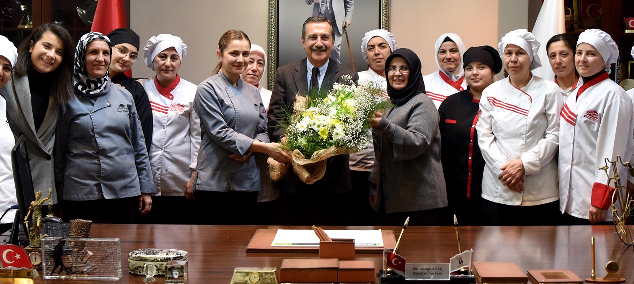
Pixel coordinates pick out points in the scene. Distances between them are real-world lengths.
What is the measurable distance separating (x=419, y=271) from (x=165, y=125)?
2.64 metres

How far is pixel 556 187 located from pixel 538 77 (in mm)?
606

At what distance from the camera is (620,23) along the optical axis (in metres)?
5.46

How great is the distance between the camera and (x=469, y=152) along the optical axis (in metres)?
3.88

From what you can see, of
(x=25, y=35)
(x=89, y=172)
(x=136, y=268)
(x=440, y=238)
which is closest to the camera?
(x=136, y=268)

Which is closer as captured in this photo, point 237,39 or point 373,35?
point 237,39

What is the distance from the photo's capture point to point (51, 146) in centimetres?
338

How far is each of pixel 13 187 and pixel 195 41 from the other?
10.0 ft

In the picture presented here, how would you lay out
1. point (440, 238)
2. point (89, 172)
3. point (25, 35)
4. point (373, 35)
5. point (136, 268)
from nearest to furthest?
point (136, 268), point (440, 238), point (89, 172), point (373, 35), point (25, 35)

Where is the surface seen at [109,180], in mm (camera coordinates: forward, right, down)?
(3496, -1034, 193)

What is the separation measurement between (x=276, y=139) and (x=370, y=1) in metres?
2.32

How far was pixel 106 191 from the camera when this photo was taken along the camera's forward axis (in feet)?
11.4

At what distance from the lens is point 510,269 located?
2242 millimetres

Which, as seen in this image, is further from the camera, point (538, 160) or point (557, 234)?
point (538, 160)

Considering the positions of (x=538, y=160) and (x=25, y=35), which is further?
(x=25, y=35)

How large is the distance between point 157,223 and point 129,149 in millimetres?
1244

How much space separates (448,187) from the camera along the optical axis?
399 cm

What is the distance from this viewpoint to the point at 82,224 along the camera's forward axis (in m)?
2.62

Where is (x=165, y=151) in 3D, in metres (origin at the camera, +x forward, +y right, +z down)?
(4.41, -0.95, 0.06)

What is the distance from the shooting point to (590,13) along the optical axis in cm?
550

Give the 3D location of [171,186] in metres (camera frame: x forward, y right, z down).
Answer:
(4.41, -0.92, 0.28)

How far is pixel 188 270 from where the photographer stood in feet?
7.69

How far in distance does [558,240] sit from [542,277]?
63 cm
